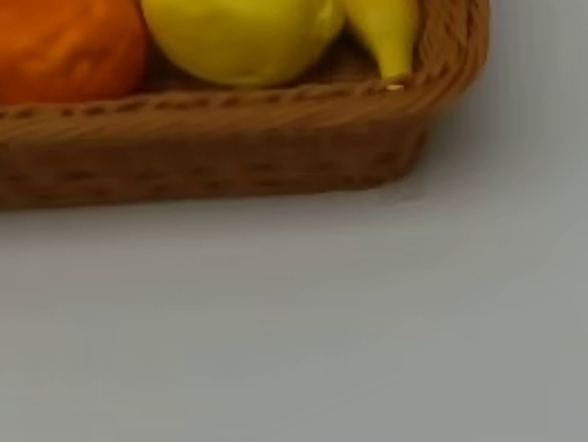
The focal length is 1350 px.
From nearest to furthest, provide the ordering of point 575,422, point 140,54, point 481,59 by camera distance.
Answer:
point 575,422 < point 481,59 < point 140,54

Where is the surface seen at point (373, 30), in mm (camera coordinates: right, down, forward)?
(33, -78, 565)

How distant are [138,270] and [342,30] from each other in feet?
0.492

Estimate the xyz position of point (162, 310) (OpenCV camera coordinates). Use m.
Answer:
(-0.050, 0.035, 0.524)

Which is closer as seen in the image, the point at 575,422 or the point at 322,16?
the point at 575,422

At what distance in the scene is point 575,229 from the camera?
0.524m

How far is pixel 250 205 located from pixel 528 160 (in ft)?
0.383

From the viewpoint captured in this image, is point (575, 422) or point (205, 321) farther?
point (205, 321)

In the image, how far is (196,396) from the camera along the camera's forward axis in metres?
0.490

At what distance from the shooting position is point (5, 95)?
1.858ft

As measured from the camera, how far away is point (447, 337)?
49.3 cm

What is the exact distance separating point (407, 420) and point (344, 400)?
2.5 cm

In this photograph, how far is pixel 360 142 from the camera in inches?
20.59

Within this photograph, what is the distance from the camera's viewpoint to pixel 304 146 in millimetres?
523

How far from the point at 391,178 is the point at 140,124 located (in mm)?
110

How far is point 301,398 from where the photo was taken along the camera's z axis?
0.482 metres

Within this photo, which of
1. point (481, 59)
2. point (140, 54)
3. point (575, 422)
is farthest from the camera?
point (140, 54)

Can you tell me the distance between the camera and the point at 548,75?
23.56 inches

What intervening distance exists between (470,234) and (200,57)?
0.133 meters

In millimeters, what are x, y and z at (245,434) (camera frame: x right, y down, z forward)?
(-17, 75, 474)

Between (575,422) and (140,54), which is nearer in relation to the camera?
(575,422)

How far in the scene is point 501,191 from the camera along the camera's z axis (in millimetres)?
547

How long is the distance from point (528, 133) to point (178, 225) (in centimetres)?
15.2
